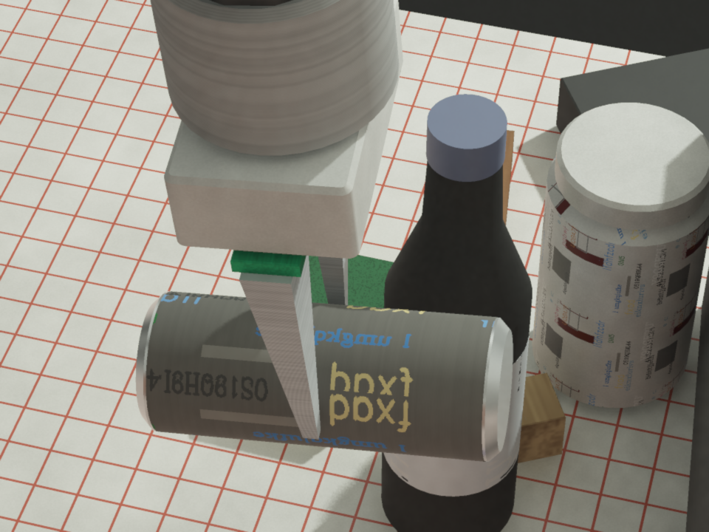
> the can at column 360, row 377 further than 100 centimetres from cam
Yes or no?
No.
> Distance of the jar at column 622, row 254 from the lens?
Around 93.0 centimetres.
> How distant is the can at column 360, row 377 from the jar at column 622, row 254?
Around 19.5 centimetres, point to point.
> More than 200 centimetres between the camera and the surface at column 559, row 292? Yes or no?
No.
